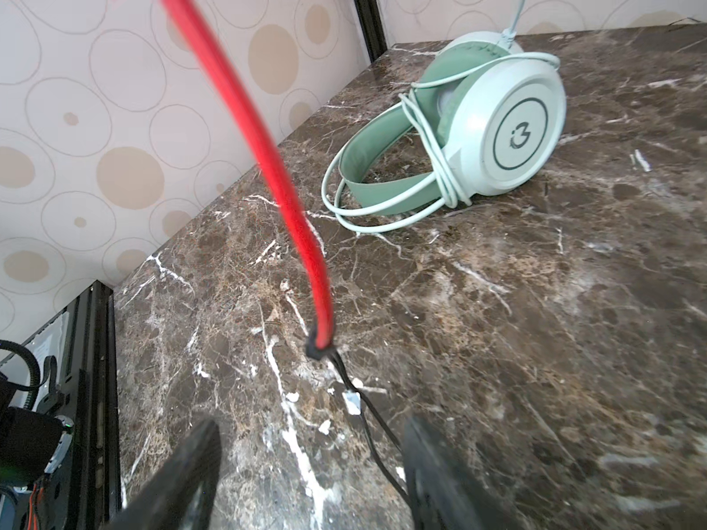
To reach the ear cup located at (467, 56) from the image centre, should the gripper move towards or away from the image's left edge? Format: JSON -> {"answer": "away from"}
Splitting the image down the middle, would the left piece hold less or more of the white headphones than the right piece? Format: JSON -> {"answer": "less"}
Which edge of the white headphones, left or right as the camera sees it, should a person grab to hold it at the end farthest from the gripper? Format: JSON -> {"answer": "right"}
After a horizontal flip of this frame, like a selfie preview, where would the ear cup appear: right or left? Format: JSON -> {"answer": "left"}
